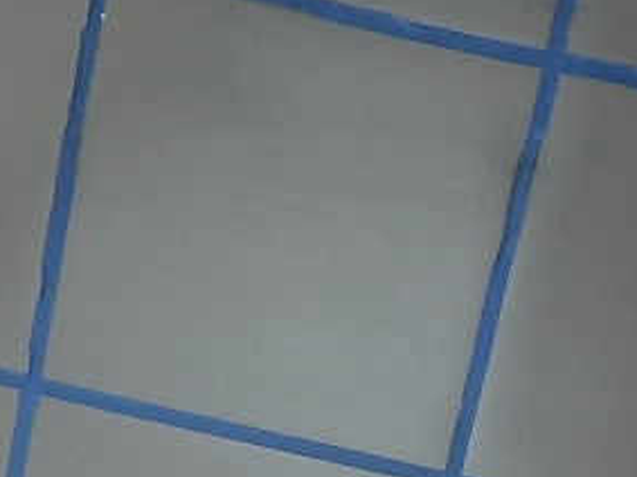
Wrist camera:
Prompt: What's the camera depth reading for point 602,298? Tell me briefly.
Response: Depth: 21.8 inches.

Prompt: Is distance camera to point 527,338 smaller than 11 inches? Write 1 for yes and 0 for no.
Response: 0

Prompt: How far away does point 109,439 sit from the point where this was shot? Answer in a sentence.
Response: It's about 23.7 inches away.

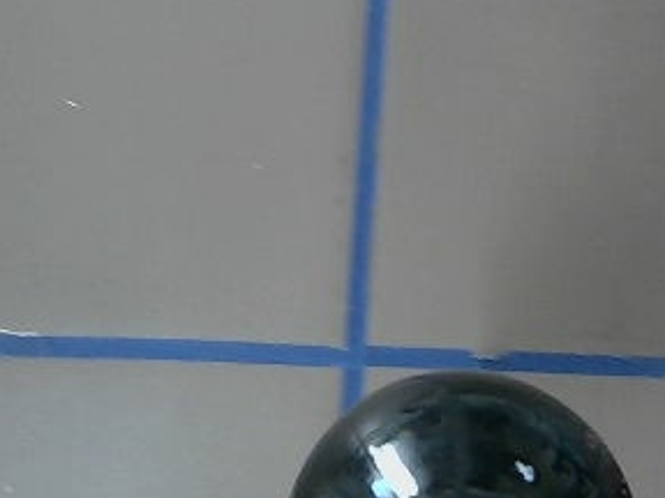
Prompt: What's the camera depth reading for point 495,114? Tell me briefly.
Response: Depth: 19.9 inches.

Prompt: Is distance camera to point 183,395 smaller than 30 inches? Write 1 for yes and 0 for no.
Response: 1

Prompt: How far away does point 116,42 sit from the point where this was shot? Answer in a sentence.
Response: It's about 20.1 inches away.

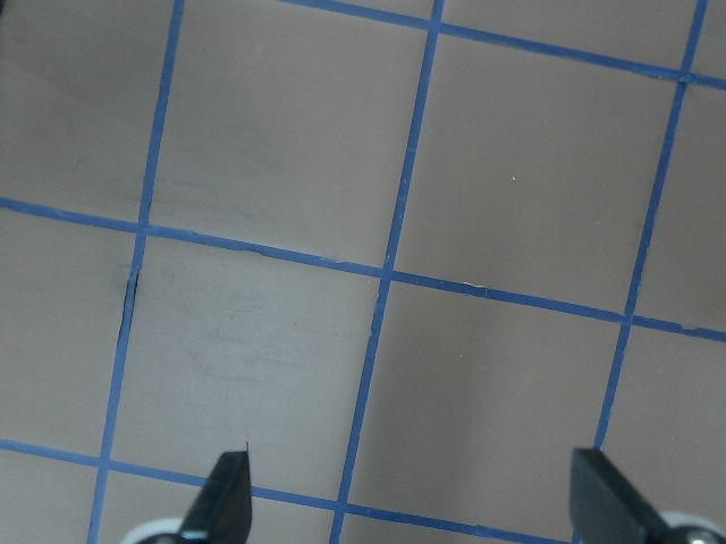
Prompt: What's the camera depth reading for point 227,84? Tell me briefly.
Response: Depth: 19.7 inches.

Prompt: Is distance camera to point 474,101 smaller than 8 inches? Write 1 for yes and 0 for no.
Response: 0

Prompt: How far away does point 607,96 sit from the point where this was shot? Answer in a sentence.
Response: It's about 19.8 inches away.

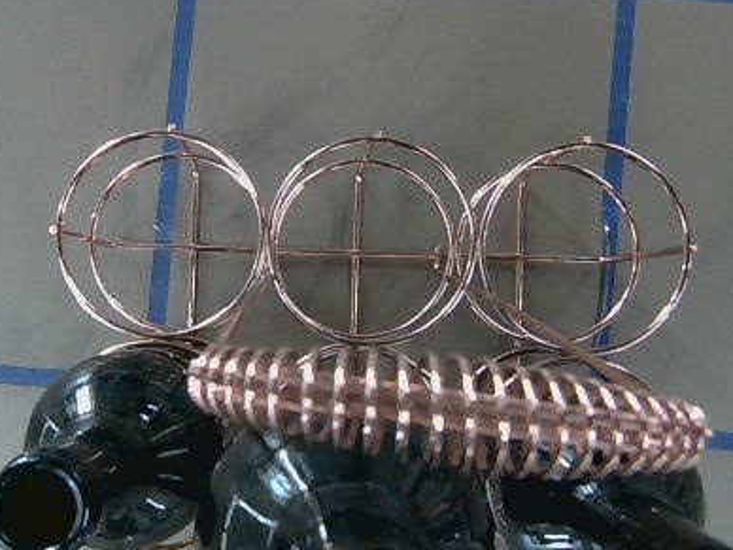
Prompt: What's the camera depth reading for point 677,148? Tell me briefly.
Response: Depth: 19.0 inches.

Prompt: Is distance camera to point 484,465 smaller than 12 inches? Write 1 for yes and 0 for no.
Response: 1

Prompt: How far away does point 250,121 sit from the point where this was shot? Answer in a sentence.
Response: It's about 18.6 inches away.

